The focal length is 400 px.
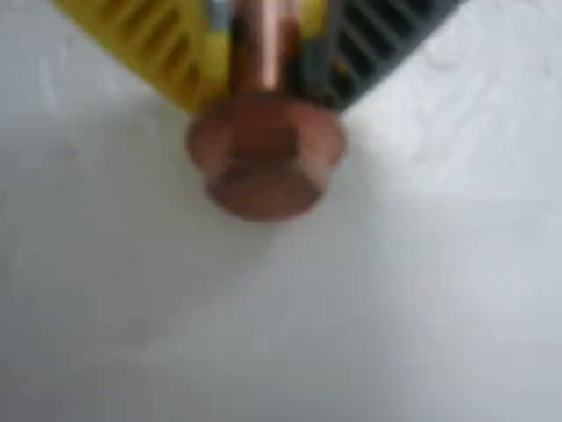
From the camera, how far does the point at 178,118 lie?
0.109 m

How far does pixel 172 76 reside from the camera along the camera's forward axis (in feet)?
0.257

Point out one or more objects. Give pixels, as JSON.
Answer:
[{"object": "copper bolt", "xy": [264, 162]}]
